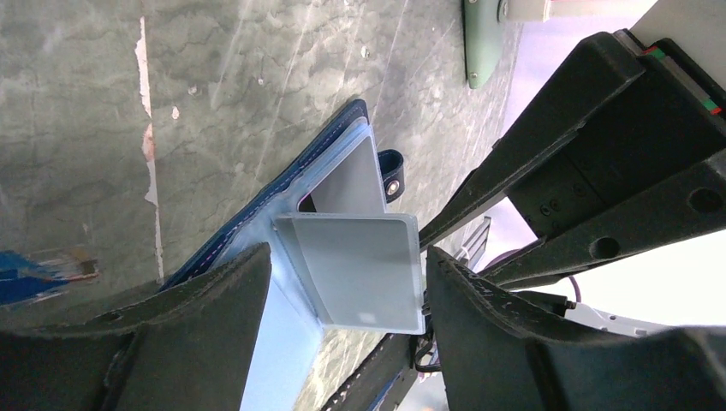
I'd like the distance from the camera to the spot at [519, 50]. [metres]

The spot at [519, 50] sits about 0.615 m away.

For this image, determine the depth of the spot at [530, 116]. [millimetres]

Around 145 mm.

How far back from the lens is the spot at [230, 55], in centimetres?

Roughly 12.1 cm.

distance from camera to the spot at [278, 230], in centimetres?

It's roughly 15.8 cm from the lens.

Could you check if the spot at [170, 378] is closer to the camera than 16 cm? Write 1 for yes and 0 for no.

1

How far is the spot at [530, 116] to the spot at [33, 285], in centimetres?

Around 16.0 cm.

